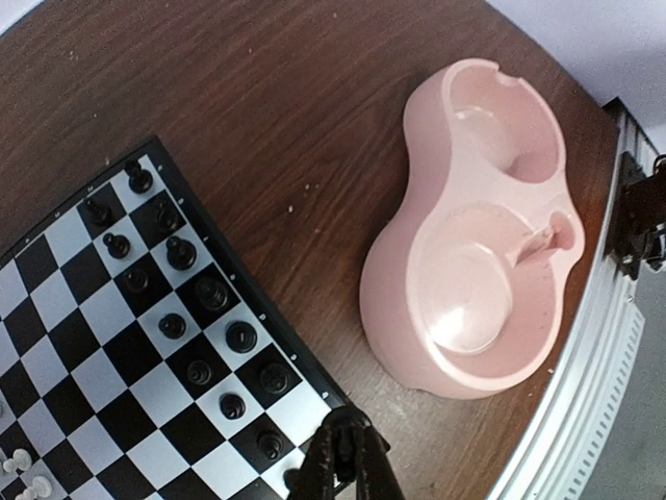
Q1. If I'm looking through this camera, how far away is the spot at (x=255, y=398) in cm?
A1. Approximately 19.9 cm

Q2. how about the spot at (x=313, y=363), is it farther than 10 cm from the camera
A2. Yes

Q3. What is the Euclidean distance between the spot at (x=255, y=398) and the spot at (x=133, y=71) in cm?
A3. Approximately 28.8 cm

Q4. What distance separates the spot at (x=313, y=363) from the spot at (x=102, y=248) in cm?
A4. Approximately 16.0 cm

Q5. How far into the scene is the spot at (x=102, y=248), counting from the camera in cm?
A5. Approximately 19.5 cm

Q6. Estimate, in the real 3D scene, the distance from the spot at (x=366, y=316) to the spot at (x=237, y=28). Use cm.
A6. Approximately 28.7 cm

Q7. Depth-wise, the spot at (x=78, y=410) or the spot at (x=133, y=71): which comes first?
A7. The spot at (x=78, y=410)

